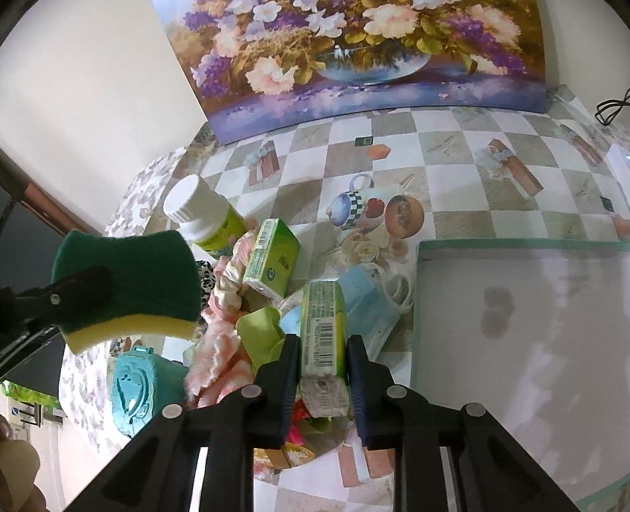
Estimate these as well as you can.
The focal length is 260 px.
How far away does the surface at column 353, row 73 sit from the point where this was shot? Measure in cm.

About 32.0 centimeters

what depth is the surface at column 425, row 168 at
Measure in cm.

About 26.8 centimeters

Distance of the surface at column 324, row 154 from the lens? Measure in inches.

About 13.3 inches

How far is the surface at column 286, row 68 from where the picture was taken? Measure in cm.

About 33.2 centimeters

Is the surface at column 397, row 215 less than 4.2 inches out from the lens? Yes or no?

No

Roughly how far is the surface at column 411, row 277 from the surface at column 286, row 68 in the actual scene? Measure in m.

About 0.357 meters

